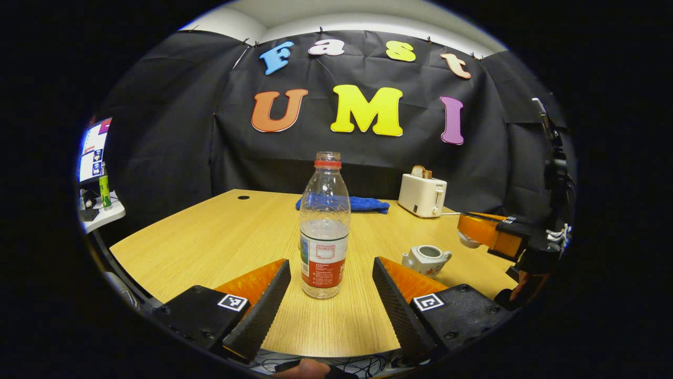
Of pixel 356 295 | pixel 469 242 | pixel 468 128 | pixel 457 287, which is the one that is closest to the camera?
pixel 457 287

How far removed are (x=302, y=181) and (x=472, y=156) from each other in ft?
2.915

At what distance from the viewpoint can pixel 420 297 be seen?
0.069 metres

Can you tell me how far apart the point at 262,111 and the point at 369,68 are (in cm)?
60.2

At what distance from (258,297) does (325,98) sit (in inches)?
32.26

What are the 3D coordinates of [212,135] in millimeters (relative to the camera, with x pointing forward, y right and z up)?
(674, -667, 357)

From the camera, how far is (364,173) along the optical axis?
0.730 m

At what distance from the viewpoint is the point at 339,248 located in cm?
16.9

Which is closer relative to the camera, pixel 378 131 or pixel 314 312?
pixel 314 312

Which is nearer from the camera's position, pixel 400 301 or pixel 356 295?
pixel 400 301

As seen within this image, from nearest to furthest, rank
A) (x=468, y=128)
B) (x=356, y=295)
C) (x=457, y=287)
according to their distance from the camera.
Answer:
(x=457, y=287), (x=356, y=295), (x=468, y=128)

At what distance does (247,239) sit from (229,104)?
846 millimetres

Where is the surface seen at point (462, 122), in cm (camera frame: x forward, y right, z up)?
(62.9, 67.8, 42.6)

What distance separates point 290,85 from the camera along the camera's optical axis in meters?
0.664

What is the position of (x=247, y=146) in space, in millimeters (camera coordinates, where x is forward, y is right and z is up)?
(708, -430, 260)

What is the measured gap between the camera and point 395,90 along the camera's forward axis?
64.5cm

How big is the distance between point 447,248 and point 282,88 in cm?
99.1

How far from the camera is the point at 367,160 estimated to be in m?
0.716

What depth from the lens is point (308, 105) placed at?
67.4 centimetres

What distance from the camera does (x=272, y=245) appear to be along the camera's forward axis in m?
0.316

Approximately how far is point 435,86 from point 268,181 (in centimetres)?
106.8

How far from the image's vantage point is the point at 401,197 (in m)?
0.657

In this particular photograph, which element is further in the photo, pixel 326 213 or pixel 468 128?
pixel 468 128
